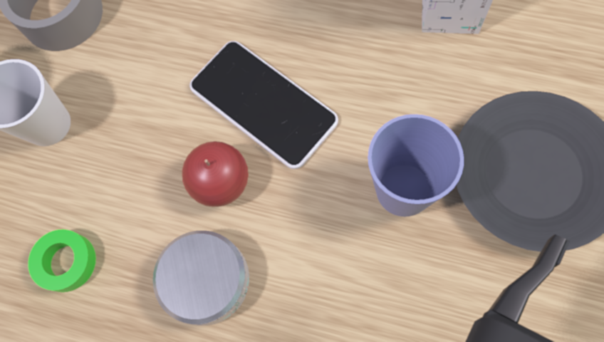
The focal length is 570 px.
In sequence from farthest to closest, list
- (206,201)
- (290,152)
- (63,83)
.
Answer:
1. (63,83)
2. (290,152)
3. (206,201)

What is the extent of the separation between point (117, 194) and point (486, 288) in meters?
0.37

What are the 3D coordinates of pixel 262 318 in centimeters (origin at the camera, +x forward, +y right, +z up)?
(53.7, -3.7, -13.8)

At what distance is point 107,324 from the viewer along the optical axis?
0.55 metres

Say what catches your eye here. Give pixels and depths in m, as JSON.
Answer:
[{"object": "cup", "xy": [22, 100], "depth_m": 0.598}, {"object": "plate", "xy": [535, 169], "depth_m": 0.559}, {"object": "phone", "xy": [264, 104], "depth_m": 0.596}]

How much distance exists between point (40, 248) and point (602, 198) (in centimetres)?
53.6

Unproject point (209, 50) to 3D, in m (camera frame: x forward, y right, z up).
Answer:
(0.629, -0.101, 0.132)

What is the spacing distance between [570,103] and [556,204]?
10.1 centimetres

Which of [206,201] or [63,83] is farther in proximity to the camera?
[63,83]

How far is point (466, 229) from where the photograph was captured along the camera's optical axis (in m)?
0.55

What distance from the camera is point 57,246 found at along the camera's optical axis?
56.2 cm

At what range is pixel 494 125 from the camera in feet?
1.86

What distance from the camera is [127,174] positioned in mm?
591

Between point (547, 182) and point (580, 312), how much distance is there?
123 mm

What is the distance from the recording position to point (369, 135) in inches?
23.07

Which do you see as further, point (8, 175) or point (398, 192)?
point (8, 175)

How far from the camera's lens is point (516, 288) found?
12.34 inches

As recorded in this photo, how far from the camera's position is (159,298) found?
51.5 centimetres
